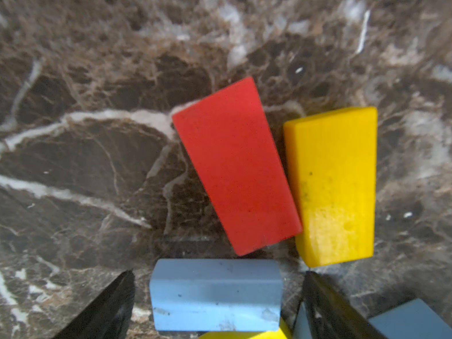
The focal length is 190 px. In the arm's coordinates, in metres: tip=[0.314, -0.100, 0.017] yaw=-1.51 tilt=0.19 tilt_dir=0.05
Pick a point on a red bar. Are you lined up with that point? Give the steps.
Red bar: pixel (235, 165)
Where the gripper would land: (218, 282)
Offset right in the picture: about 0.007 m
Offset up in the picture: about 0.058 m
Picture right, in the arm's axes = (cos(yaw), sin(yaw)) = (cos(-1.51), sin(-1.51)) = (0.061, -0.998)
Picture up, in the arm's axes = (-sin(yaw), cos(yaw)) = (0.998, 0.061)
Move = offset right * picture right + offset up * picture up = 0.007 * (0.061, -0.998) + 0.058 * (0.998, 0.061) = (0.058, -0.003) m
Goal = tip + move = (0.314, -0.100) + (0.058, -0.003) = (0.372, -0.103) m
Length of the move = sqrt(0.058^2 + (-0.003)^2) = 0.058 m
Lined up (within 0.02 m)? 0.058 >= 0.02, so no
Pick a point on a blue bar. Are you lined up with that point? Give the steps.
Blue bar: pixel (215, 295)
Where the gripper would land: (218, 282)
Offset right in the picture: about -0.001 m
Offset up in the picture: about 0.000 m
Picture right, in the arm's axes = (cos(yaw), sin(yaw)) = (cos(-1.51), sin(-1.51)) = (0.061, -0.998)
Picture up, in the arm's axes = (-sin(yaw), cos(yaw)) = (0.998, 0.061)
Move = offset right * picture right + offset up * picture up = -0.001 * (0.061, -0.998) + 0.000 * (0.998, 0.061) = (0.000, 0.001) m
Goal = tip + move = (0.314, -0.100) + (0.000, 0.001) = (0.314, -0.099) m
Length of the move = sqrt(0.000^2 + 0.001^2) = 0.001 m
Lined up (within 0.02 m)? 0.001 < 0.02, so yes
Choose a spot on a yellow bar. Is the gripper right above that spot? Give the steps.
Yellow bar: pixel (333, 186)
Where the gripper would land: (218, 282)
Offset right in the picture: about 0.043 m
Offset up in the picture: about 0.049 m
Picture right, in the arm's axes = (cos(yaw), sin(yaw)) = (cos(-1.51), sin(-1.51)) = (0.061, -0.998)
Picture up, in the arm's axes = (-sin(yaw), cos(yaw)) = (0.998, 0.061)
Move = offset right * picture right + offset up * picture up = 0.043 * (0.061, -0.998) + 0.049 * (0.998, 0.061) = (0.052, -0.040) m
Goal = tip + move = (0.314, -0.100) + (0.052, -0.040) = (0.366, -0.140) m
Length of the move = sqrt(0.052^2 + (-0.040)^2) = 0.066 m
Lined up (within 0.02 m)? 0.066 >= 0.02, so no
